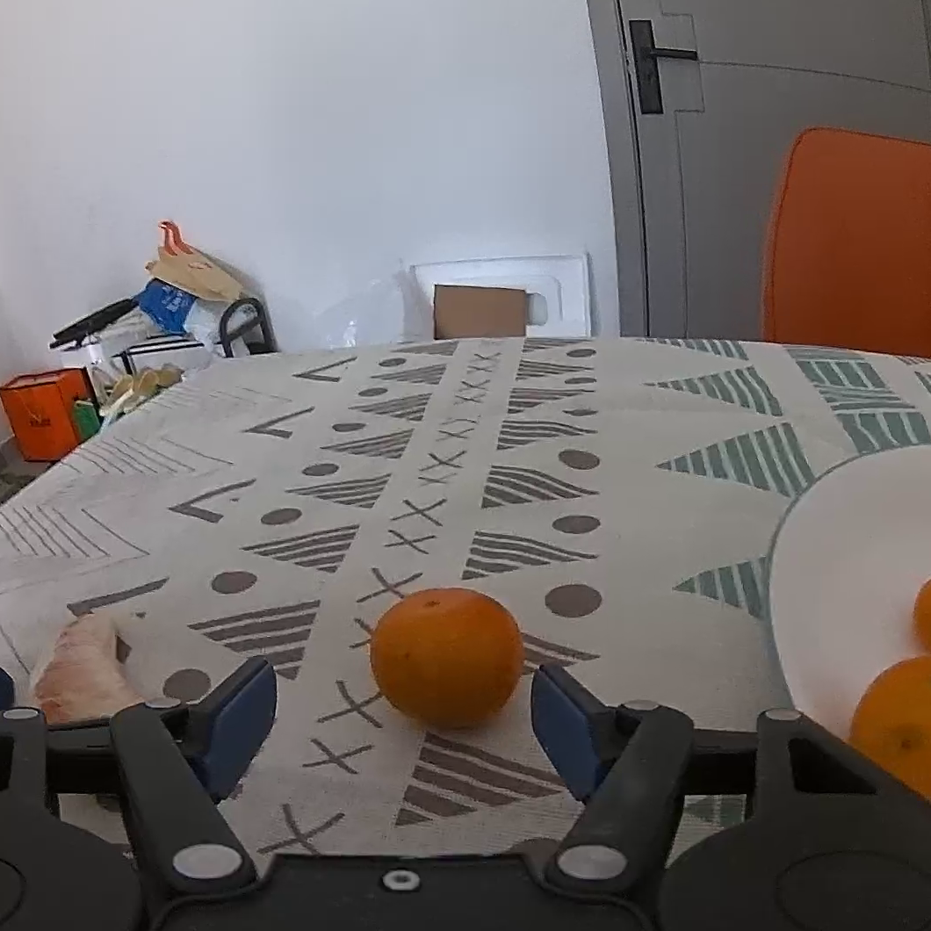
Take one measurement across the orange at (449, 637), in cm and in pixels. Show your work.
True span ~ 3.9 cm
Endpoints: (432, 727), (459, 588)
Span in pixels = sqrt((459 - 432)**2 + (727 - 588)**2) = 142 px
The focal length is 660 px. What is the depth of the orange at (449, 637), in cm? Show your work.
Distance = focal length * true span / span in pixels = 660 * 3.9 / 142 = 18.1 cm
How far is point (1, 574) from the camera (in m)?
0.28
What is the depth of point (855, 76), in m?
0.95
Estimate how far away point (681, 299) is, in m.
1.42
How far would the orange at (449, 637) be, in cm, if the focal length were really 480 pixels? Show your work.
Distance = focal length * true span / span in pixels = 480 * 3.9 / 142 = 13.2 cm
